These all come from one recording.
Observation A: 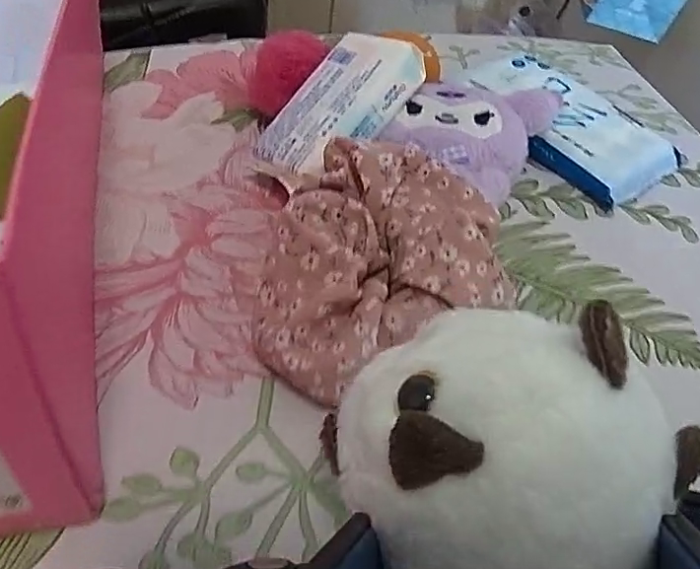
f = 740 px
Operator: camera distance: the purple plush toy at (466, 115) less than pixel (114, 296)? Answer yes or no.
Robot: no
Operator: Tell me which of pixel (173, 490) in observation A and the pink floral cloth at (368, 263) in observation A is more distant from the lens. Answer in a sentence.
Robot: Of pixel (173, 490) in observation A and the pink floral cloth at (368, 263) in observation A, the more distant from the viewpoint is the pink floral cloth at (368, 263) in observation A.
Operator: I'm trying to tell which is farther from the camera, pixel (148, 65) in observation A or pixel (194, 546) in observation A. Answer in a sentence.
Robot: As for pixel (148, 65) in observation A and pixel (194, 546) in observation A, the farther away is pixel (148, 65) in observation A.
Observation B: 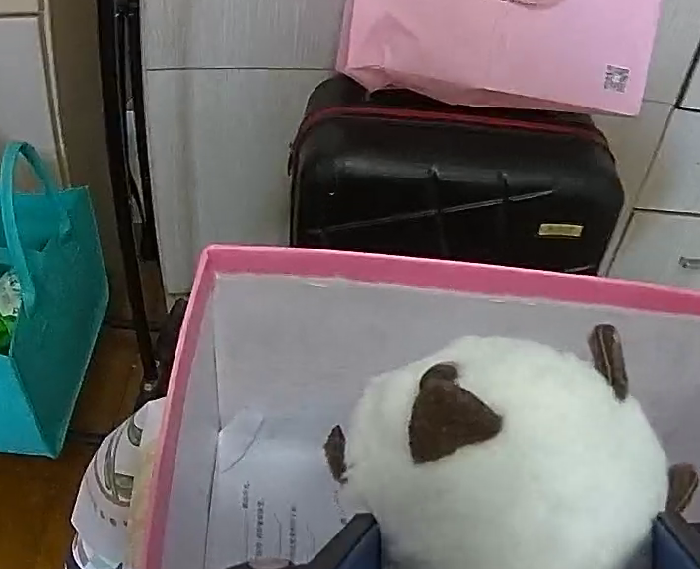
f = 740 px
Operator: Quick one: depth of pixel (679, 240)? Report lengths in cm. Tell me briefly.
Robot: Pixel (679, 240) is at a depth of 109.7 cm.
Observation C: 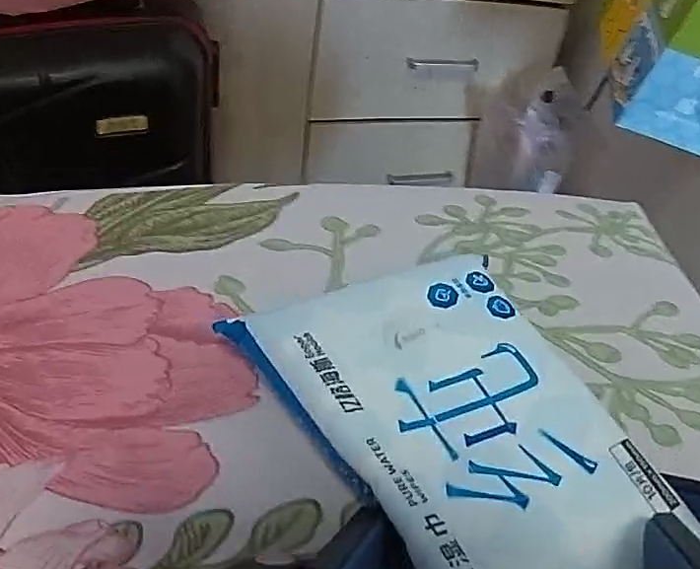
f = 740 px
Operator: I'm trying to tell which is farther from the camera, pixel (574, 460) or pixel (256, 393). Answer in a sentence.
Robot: Checking pixel (574, 460) against pixel (256, 393), the farther from the camera turns out to be pixel (256, 393).
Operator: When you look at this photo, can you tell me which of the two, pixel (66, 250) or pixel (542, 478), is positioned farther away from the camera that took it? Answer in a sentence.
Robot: Of pixel (66, 250) and pixel (542, 478), the more remote from the camera is pixel (66, 250).
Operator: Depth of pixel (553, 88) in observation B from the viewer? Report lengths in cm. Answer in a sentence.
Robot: The camera sees pixel (553, 88) in observation B at a depth of 71.6 cm.
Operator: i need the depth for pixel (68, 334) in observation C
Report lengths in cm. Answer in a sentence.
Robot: From where the picture was taken, pixel (68, 334) in observation C is about 20.4 cm away.
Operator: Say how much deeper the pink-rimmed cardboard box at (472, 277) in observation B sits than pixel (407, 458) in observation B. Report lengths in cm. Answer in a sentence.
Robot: The depth of the pink-rimmed cardboard box at (472, 277) in observation B exceeds that of pixel (407, 458) in observation B by 10.2 cm.
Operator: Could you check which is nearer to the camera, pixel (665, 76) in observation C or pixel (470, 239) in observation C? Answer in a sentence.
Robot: Of pixel (665, 76) in observation C and pixel (470, 239) in observation C, nearest the camera position is pixel (470, 239) in observation C.
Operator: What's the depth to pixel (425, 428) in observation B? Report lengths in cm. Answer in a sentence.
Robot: From the lens, pixel (425, 428) in observation B is about 13.9 cm away.
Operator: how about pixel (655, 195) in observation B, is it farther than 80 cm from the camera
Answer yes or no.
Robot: yes
